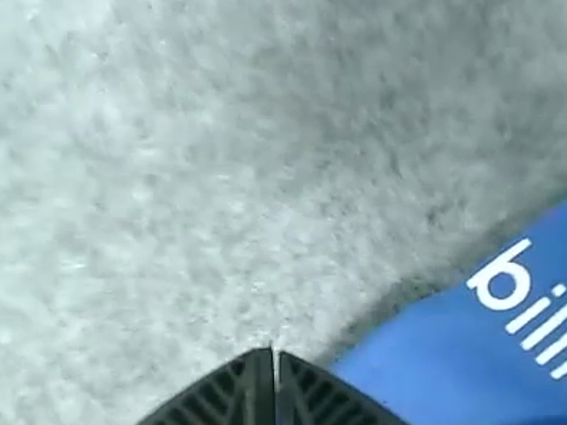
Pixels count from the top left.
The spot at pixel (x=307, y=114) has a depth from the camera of 187 mm.
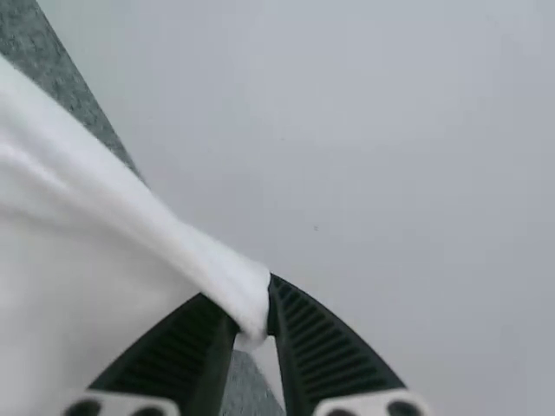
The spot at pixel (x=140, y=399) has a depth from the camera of 75 mm.
